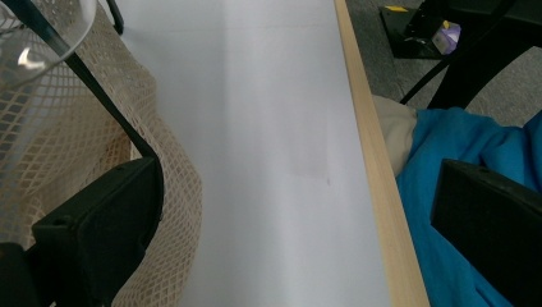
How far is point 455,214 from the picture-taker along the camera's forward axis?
0.080 meters

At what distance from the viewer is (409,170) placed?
342mm

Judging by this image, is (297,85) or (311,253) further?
(297,85)

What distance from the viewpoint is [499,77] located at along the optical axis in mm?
1138

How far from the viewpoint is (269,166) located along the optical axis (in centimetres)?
25.3

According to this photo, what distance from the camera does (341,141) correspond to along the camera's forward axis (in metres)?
0.271

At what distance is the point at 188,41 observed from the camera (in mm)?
313

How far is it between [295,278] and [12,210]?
0.700ft

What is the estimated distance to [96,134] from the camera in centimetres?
23.4

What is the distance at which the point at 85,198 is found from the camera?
6.5 cm

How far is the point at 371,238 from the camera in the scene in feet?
0.760

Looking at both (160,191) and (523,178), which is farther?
(523,178)

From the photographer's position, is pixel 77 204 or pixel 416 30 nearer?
pixel 77 204

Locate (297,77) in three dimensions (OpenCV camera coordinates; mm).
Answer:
(28, -83, 302)

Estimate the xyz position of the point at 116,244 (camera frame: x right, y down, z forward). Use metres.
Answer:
(-0.038, 0.022, 0.067)

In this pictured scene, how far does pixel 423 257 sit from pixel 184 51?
1.107 feet

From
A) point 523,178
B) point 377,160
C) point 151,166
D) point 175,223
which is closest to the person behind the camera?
point 151,166

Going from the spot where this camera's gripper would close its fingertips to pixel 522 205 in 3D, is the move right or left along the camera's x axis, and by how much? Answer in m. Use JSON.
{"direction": "right", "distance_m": 0.047}

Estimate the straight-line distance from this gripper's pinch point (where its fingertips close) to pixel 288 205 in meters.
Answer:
0.131

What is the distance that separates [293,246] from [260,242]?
0.027 metres

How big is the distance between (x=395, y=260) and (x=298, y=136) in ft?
0.454

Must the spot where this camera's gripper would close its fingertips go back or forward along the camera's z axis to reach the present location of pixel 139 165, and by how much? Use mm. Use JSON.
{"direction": "back", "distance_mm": 32}

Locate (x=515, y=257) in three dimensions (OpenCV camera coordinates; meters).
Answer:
(0.057, 0.024, 0.064)

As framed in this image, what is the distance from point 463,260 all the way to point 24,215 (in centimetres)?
38.0

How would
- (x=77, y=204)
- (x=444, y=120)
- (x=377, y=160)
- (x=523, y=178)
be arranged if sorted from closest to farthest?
(x=77, y=204) → (x=377, y=160) → (x=523, y=178) → (x=444, y=120)

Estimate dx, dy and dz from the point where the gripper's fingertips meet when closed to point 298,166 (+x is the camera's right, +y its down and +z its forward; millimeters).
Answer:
(15, 5, 142)

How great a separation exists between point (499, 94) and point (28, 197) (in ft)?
4.704
